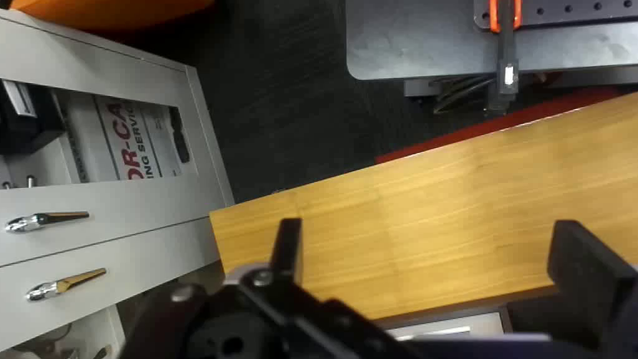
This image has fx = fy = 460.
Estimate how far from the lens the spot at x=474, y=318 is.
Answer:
76.0 centimetres
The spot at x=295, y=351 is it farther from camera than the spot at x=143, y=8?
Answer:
no
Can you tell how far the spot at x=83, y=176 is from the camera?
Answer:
101.2 centimetres
